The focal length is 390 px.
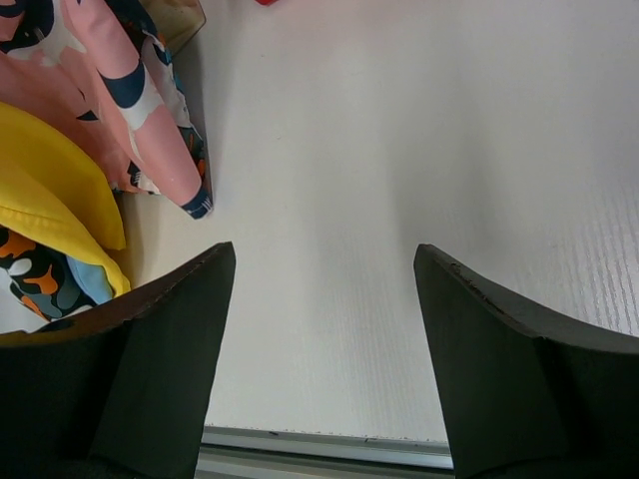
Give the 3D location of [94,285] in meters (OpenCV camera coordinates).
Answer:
(-0.220, 0.058, 0.369)

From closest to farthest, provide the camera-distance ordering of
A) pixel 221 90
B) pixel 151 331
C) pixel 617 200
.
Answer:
pixel 151 331
pixel 617 200
pixel 221 90

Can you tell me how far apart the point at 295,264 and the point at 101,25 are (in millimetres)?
221

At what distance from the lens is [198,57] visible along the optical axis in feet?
1.295

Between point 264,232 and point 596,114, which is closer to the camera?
point 596,114

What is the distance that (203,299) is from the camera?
0.119m

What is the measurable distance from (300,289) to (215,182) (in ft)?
0.451

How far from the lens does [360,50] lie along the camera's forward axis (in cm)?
31.8

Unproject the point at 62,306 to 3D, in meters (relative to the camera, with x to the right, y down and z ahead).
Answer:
(-0.239, 0.075, 0.351)

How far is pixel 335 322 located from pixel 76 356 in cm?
26.1

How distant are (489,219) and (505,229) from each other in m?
0.012

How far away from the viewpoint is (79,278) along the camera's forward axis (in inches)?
14.34

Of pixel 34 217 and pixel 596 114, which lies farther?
pixel 34 217

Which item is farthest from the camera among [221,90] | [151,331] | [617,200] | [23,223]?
[221,90]

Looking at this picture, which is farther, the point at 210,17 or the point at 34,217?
the point at 210,17

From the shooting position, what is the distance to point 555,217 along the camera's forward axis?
0.816ft

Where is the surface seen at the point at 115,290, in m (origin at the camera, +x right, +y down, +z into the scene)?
(-0.208, 0.065, 0.385)

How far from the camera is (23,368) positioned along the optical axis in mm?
51

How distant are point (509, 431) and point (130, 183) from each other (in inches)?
15.93

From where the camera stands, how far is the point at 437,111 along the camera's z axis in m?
0.289

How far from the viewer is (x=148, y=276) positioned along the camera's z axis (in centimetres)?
41.3

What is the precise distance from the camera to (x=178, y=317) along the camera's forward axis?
0.327 ft

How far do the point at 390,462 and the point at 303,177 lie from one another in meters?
0.234
